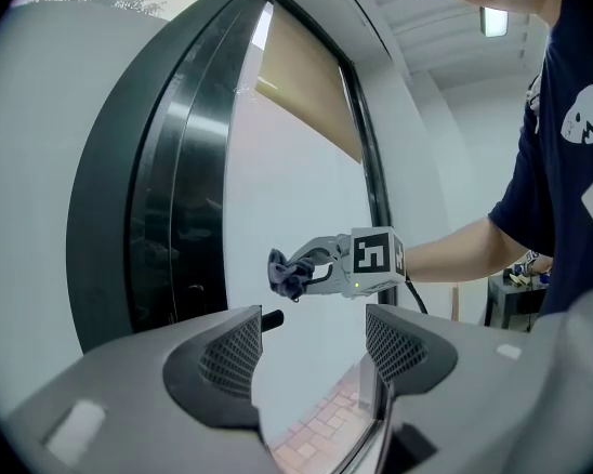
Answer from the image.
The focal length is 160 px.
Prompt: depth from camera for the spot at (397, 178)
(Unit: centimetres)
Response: 73.5 centimetres

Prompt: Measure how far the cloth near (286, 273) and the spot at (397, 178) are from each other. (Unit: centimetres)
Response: 80.6 centimetres

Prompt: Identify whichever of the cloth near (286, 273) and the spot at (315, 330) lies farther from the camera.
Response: the spot at (315, 330)

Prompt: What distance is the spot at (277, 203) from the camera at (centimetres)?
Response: 34.9 centimetres

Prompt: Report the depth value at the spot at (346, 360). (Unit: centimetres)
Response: 47.5 centimetres

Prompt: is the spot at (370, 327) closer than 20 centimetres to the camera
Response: yes

